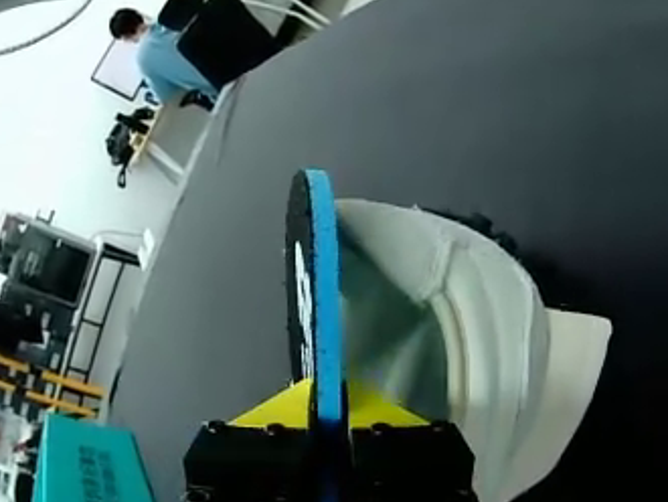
Does point (164, 152) lie beyond 170 inches of the camera? Answer yes or no. Answer: No.
Depth of the blue insole at (316, 272) from the viewer, in inches? Number only. Answer: 4.1
From where the camera stands, is the white shoe at (466, 332) or point (575, 100) closer? Answer: white shoe at (466, 332)
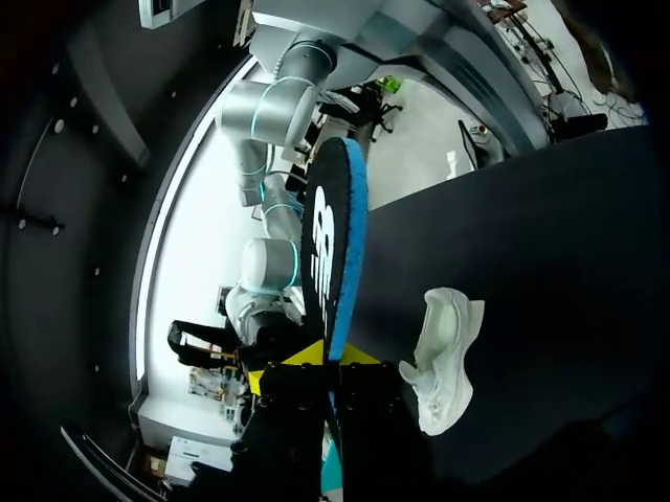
Does the shoe at (445, 356) lie beyond 6 inches of the camera? Answer yes or no. Answer: Yes.
Depth of point (440, 208) from the viewer, in inches? Number only. Answer: 20.1
From where the camera stands, is point (349, 108) or point (225, 316) closer? Answer: point (349, 108)
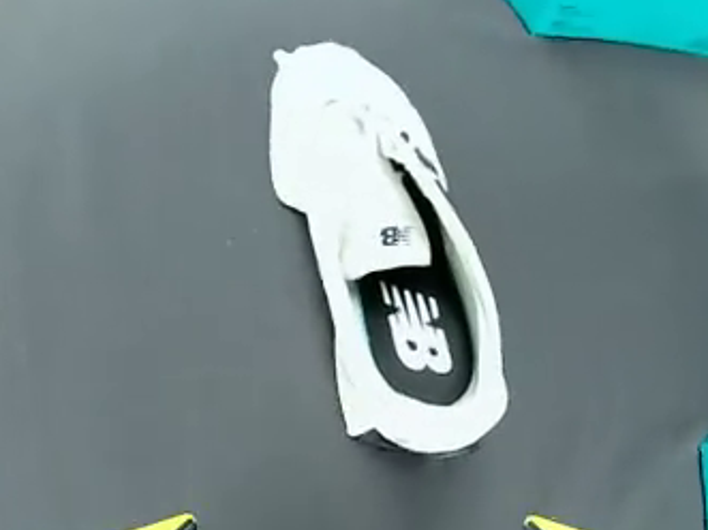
Does the shoe at (383, 244) lie beyond 4 inches of the camera? Answer yes or no. Answer: Yes.
Depth of point (591, 75) from the viewer, in inches? Number only. Answer: 14.7
From where the camera stands, is point (550, 52) or point (142, 490) closer? Answer: point (142, 490)
